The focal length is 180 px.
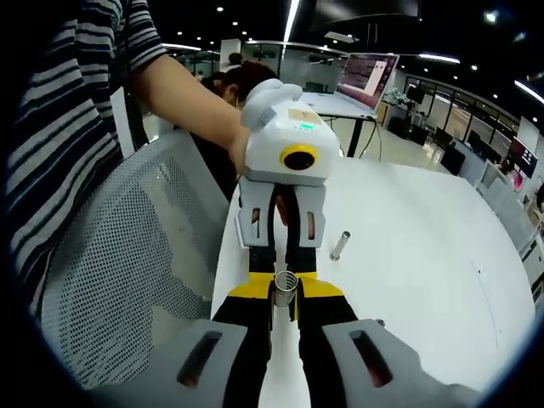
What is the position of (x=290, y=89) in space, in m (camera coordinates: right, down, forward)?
(0.009, -0.088, 0.123)

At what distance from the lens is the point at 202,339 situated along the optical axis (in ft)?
0.148

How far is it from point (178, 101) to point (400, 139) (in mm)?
4952

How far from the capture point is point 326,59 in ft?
13.672

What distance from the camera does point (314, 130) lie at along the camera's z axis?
4.44 inches

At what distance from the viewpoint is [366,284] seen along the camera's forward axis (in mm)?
227

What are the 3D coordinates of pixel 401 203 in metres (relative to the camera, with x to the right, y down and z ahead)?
(0.314, 0.007, 0.387)

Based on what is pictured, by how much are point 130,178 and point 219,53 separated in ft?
19.518

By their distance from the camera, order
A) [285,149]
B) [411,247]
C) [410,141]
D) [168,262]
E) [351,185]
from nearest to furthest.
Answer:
1. [285,149]
2. [168,262]
3. [411,247]
4. [351,185]
5. [410,141]

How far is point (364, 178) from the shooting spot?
1.501ft

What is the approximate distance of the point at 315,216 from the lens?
165 mm

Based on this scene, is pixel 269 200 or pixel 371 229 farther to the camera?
pixel 371 229

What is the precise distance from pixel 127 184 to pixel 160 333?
0.182 meters

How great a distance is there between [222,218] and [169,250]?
5.26 inches

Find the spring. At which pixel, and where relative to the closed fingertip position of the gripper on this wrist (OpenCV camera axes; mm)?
(286, 286), offset (1, -2, -10)

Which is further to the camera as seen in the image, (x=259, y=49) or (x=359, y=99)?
(x=259, y=49)

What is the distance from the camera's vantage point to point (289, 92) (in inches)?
4.84

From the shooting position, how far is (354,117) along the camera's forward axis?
479 mm

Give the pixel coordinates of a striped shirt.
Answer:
(59, 128)
